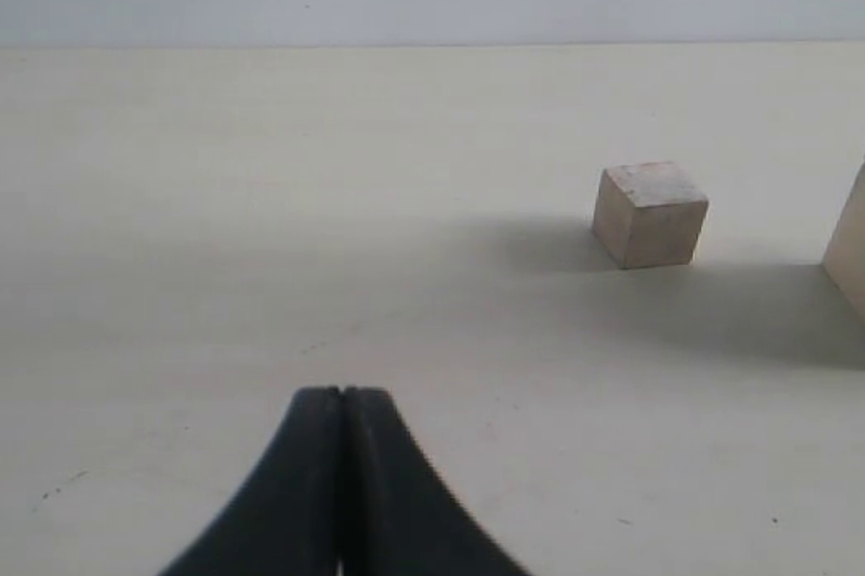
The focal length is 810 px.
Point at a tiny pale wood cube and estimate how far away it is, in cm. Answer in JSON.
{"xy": [650, 211], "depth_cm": 40.9}
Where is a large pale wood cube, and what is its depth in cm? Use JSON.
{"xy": [849, 255], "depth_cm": 41.0}
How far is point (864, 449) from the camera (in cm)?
33.4
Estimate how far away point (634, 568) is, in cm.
29.2
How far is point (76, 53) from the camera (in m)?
0.660
